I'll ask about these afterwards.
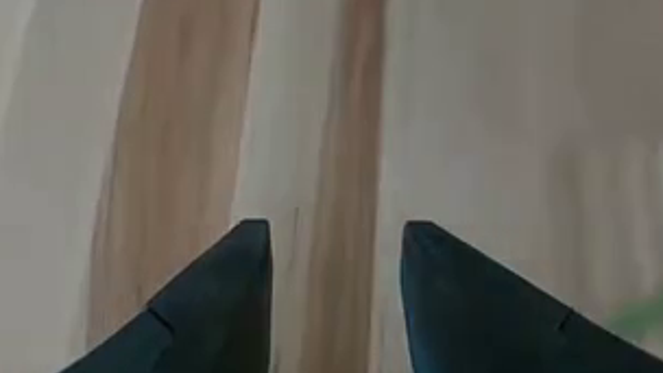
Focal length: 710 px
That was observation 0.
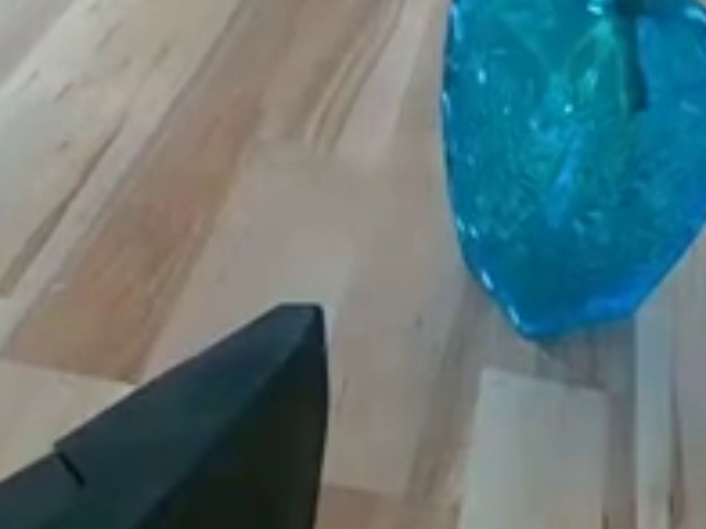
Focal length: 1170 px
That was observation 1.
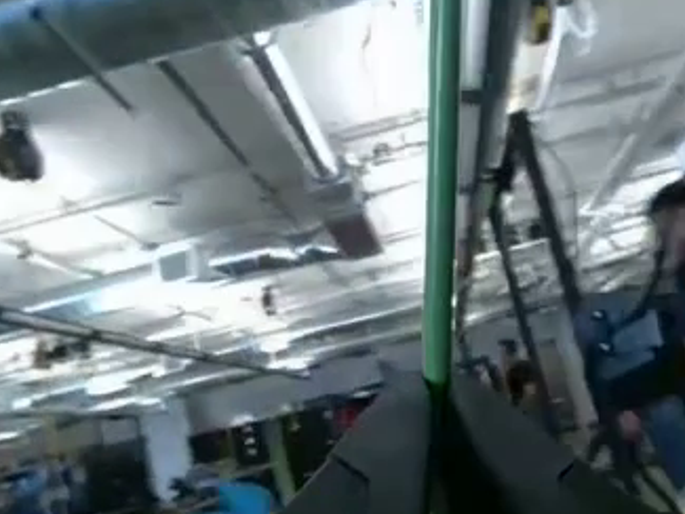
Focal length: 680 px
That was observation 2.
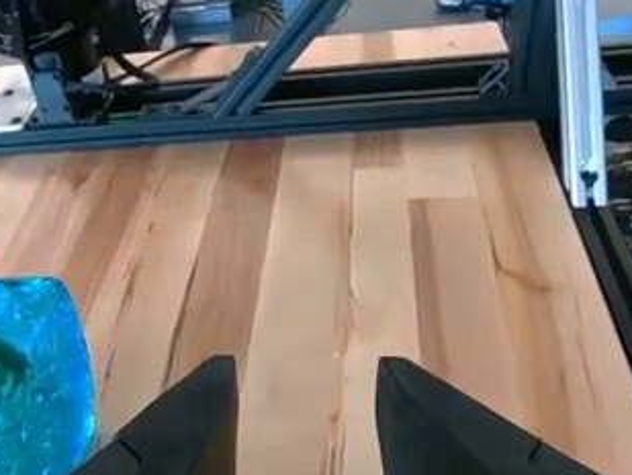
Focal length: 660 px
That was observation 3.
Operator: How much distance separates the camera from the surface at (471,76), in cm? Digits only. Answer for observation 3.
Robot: 52.5
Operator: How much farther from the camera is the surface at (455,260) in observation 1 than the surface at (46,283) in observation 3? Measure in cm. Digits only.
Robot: 10.7
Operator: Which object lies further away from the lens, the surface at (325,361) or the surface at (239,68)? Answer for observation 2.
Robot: surface at (325,361)
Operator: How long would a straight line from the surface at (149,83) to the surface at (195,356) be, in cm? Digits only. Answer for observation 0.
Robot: 18.3
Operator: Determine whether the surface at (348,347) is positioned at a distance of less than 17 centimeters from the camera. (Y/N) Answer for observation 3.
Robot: N
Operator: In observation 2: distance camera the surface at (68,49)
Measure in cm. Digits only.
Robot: 268.8
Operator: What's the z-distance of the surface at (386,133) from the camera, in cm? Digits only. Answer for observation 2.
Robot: 427.5
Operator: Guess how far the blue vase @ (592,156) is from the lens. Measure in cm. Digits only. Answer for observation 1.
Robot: 29.0
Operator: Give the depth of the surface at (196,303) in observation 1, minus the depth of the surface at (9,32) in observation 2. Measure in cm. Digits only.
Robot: -224.1
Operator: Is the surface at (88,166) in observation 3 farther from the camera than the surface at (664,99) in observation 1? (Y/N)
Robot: Y
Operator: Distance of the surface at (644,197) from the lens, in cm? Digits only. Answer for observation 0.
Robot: 20.3
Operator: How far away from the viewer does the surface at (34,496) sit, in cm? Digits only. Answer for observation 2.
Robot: 532.6
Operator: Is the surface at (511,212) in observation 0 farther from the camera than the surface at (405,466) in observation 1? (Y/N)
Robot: N
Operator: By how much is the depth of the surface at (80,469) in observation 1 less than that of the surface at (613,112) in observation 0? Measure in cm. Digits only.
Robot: 13.7
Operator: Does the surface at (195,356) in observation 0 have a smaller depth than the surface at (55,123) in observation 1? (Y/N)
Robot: Y
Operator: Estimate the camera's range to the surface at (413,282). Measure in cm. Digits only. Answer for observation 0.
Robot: 10.0
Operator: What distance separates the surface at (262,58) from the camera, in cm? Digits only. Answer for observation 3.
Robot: 49.1
